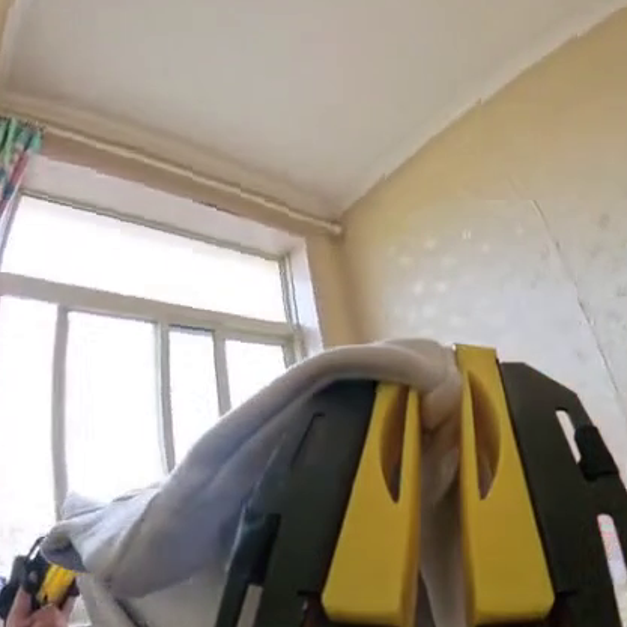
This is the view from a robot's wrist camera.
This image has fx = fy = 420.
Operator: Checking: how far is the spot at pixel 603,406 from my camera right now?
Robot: 1.63 m
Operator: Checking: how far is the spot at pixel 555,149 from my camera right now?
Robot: 2.00 m
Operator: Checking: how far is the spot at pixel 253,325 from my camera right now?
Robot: 2.96 m
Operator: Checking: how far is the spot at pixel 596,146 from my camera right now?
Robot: 1.81 m
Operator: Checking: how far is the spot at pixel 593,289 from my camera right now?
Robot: 1.76 m
